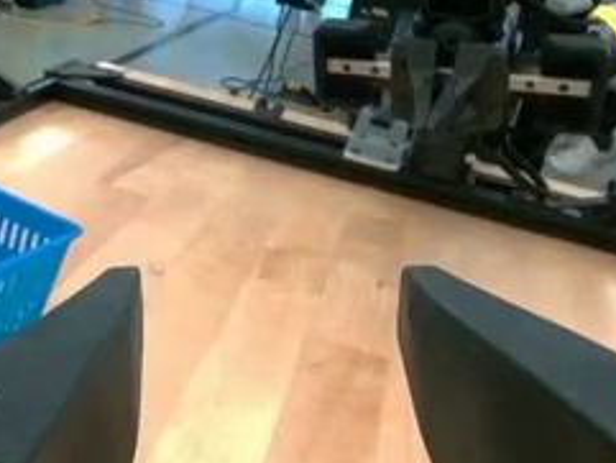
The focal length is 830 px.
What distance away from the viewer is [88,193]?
0.58 meters

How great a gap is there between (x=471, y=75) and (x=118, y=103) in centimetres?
36.1

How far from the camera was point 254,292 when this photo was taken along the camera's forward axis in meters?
0.51

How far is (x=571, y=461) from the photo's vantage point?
0.235 feet

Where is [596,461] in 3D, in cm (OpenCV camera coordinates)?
(2.2, 1.8, 6.9)

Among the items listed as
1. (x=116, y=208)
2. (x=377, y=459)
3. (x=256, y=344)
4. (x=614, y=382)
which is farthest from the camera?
(x=116, y=208)

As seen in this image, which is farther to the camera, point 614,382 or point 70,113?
point 70,113

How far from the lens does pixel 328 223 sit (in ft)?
2.10

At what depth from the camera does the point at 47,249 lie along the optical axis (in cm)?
38.0

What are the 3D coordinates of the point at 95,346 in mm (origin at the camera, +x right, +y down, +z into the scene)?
(-21, 11, 79)

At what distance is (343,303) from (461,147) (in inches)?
10.42

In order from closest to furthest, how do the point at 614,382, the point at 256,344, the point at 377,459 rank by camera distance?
the point at 614,382, the point at 377,459, the point at 256,344

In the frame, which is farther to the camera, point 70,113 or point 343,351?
point 70,113

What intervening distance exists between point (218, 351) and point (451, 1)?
0.918 ft

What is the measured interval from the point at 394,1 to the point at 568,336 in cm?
125.4

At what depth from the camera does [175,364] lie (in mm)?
422

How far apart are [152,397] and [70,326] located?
0.32 m

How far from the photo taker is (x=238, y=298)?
50.1 centimetres

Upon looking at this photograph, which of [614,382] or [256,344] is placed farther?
[256,344]

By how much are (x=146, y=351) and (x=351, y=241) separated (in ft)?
0.77

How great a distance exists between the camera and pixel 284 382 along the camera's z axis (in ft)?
1.42

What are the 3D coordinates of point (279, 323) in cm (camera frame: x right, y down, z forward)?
(-1.9, 5.3, 48.8)

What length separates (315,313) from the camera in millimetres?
509
